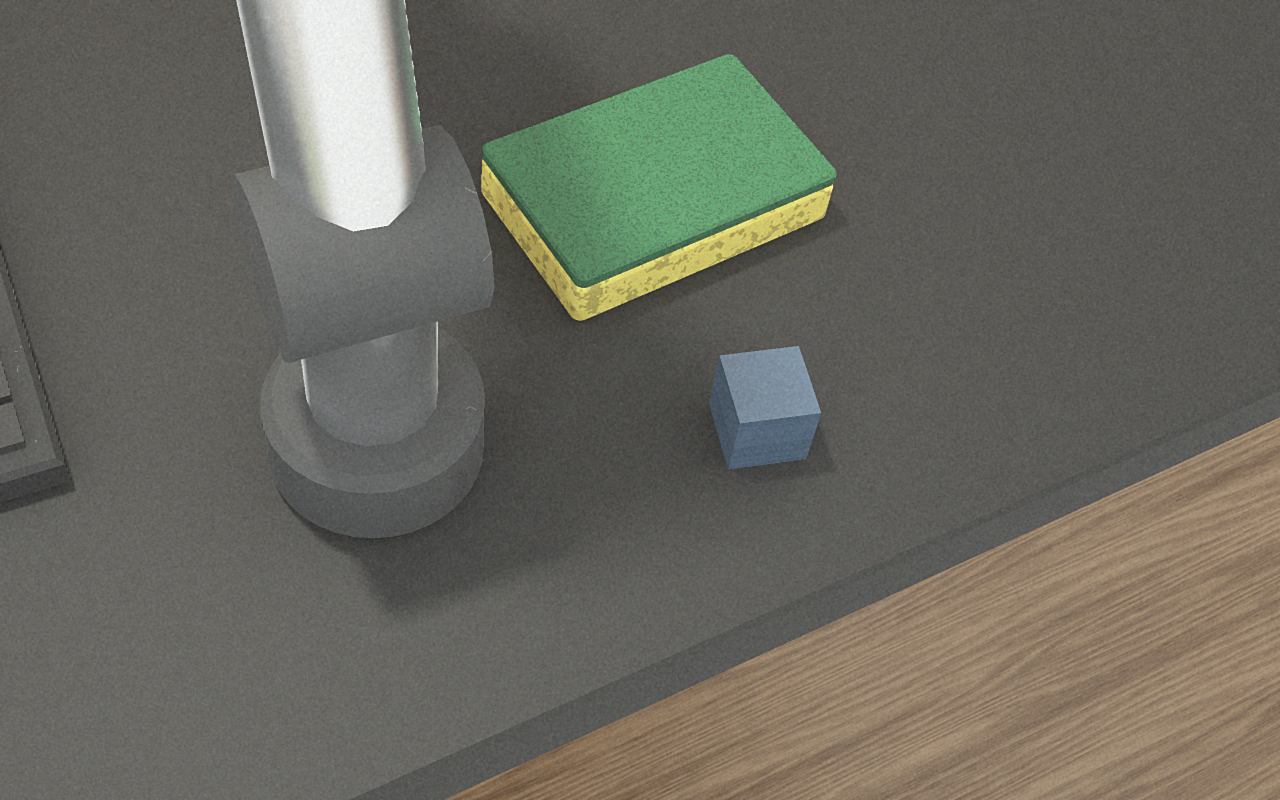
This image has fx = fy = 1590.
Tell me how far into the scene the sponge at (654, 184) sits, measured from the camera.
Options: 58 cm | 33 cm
58 cm
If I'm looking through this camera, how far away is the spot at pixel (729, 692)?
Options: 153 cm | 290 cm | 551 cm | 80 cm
153 cm
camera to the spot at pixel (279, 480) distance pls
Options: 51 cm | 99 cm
51 cm
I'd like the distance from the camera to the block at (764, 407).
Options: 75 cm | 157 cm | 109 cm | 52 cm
52 cm
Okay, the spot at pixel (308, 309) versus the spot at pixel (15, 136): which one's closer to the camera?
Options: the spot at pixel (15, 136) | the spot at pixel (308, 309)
the spot at pixel (308, 309)
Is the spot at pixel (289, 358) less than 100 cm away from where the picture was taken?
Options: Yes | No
Yes
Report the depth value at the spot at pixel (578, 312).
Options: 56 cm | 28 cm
56 cm
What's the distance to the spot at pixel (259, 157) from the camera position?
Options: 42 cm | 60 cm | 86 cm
60 cm
